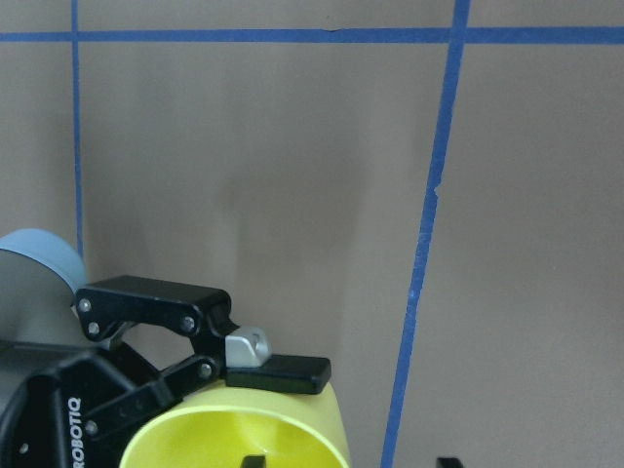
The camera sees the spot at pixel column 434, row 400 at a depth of 35.0 cm.
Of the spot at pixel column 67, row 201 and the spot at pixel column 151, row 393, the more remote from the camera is the spot at pixel column 67, row 201.
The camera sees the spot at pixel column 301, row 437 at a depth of 19.9 cm.
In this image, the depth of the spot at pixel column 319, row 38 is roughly 34.7 cm.
